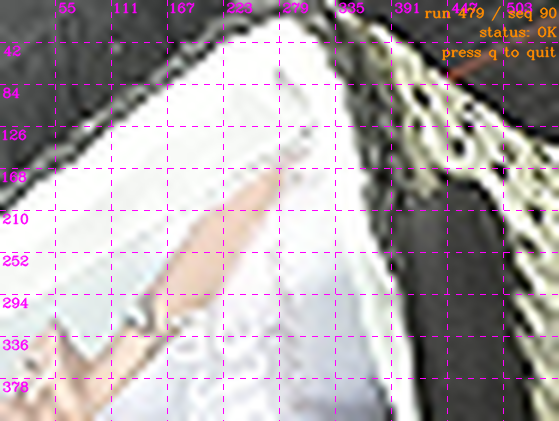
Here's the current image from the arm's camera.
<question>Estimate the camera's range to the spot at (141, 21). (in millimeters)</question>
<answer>About 991 mm.</answer>
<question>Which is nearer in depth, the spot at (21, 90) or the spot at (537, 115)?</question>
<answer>The spot at (537, 115).</answer>
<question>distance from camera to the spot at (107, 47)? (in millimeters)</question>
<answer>About 1029 mm.</answer>
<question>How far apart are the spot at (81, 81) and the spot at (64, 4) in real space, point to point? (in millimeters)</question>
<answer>About 128 mm.</answer>
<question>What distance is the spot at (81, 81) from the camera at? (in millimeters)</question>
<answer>About 1058 mm.</answer>
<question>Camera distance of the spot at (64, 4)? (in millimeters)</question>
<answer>About 1097 mm.</answer>
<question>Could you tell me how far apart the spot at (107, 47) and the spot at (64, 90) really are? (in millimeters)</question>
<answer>About 99 mm.</answer>
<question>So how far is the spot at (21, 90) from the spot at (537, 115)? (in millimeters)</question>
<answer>About 791 mm.</answer>
